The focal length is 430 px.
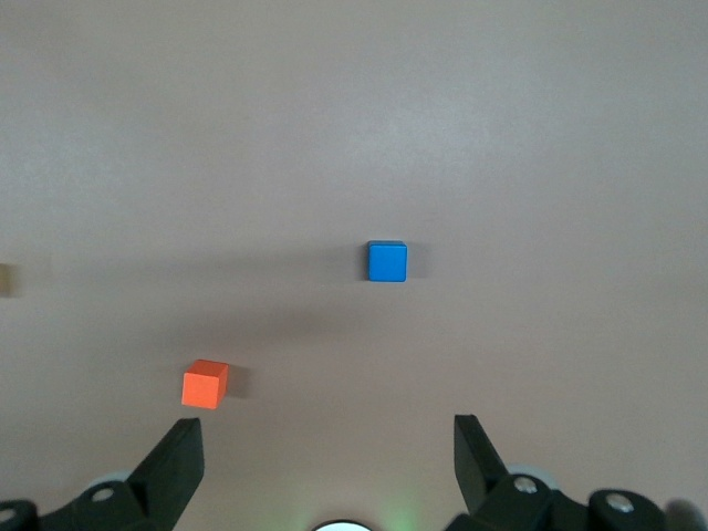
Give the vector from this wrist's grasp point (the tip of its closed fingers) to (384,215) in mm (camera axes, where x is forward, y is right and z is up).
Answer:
(440, 50, 133)

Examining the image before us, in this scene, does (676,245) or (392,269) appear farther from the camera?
(676,245)

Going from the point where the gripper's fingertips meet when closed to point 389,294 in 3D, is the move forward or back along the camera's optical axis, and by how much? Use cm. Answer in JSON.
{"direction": "forward", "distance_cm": 46.1}

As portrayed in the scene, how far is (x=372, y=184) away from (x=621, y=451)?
57.5 centimetres

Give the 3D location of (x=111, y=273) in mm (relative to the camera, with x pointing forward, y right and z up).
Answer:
(619, -358, -9)

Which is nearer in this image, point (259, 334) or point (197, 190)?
point (197, 190)

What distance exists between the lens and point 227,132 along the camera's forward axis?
0.58 meters

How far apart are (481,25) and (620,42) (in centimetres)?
18.5

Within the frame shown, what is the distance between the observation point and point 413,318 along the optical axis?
0.63 m

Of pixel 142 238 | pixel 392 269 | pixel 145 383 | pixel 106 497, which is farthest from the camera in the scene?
pixel 145 383

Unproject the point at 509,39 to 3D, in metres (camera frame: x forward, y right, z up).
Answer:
(0.560, 0.201, 0.301)

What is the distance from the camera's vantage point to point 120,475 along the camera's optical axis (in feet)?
2.23

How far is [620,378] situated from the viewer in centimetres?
64.9

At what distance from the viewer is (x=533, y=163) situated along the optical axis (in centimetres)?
59.0

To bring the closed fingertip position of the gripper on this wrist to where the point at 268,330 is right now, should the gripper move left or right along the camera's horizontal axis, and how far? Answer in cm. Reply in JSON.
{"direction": "left", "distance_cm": 12.0}

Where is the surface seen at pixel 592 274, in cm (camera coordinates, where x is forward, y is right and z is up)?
(61.9, 34.3, -1.1)

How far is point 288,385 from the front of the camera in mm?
652

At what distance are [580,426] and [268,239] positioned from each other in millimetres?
559

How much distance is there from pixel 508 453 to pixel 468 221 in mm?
374

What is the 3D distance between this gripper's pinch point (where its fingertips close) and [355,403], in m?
0.52

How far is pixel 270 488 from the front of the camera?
685 mm

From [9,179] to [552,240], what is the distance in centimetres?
77.1

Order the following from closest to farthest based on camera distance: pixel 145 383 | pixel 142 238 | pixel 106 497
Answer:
pixel 106 497 → pixel 142 238 → pixel 145 383

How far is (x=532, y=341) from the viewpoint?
638 mm

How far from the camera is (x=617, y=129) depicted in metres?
0.58

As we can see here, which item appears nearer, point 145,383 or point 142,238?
point 142,238

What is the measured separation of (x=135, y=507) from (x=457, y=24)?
2.028 ft
